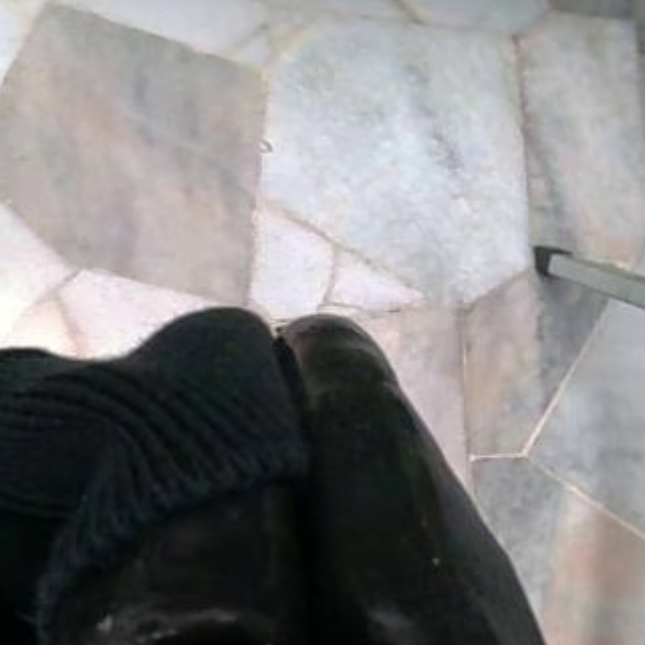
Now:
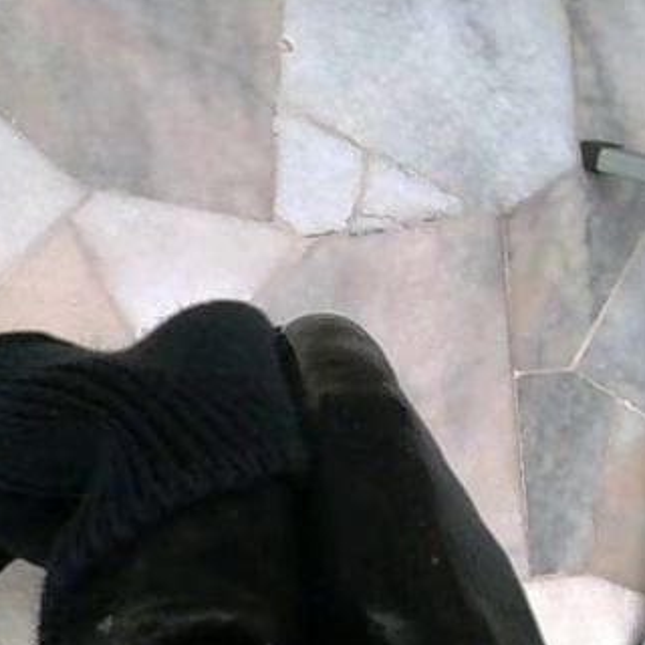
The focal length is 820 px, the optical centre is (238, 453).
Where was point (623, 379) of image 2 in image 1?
[572, 467]
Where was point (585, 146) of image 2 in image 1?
[538, 250]
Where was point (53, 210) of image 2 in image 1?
[41, 286]
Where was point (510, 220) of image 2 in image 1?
[469, 315]
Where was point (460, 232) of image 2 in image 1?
[422, 324]
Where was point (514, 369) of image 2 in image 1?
[470, 453]
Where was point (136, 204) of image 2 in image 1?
[119, 284]
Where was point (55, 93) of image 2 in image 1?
[49, 178]
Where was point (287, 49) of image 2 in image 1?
[266, 149]
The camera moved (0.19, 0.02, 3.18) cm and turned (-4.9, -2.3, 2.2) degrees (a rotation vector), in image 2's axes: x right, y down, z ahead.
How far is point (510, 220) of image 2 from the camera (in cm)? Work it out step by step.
Same point in image 1: (469, 315)
Lens distortion: small
Corrected for the turn = (469, 315) rotated by (4.9, 2.3, -2.2) degrees = (503, 230)
Disparity in y = 230 - 220 = 10 px
Pixels from centre = 230 - 453 = -223 px
Depth = (focal length * move down - pixels from centre * move ahead) / disparity = (820 * 0.02 - (-223) * 3.18) / 10 = (16.4 - (-709.14)) / 10 = 725.54 / 10 = 72.6 cm
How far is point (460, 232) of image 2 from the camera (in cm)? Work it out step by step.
Same point in image 1: (422, 324)
Lens distortion: small
Corrected for the turn = (422, 324) rotated by (4.9, 2.3, -2.2) degrees = (454, 241)
Disparity in y = 241 - 232 = 9 px, too small to triangulate
Estimated depth ≈ 72.6 cm
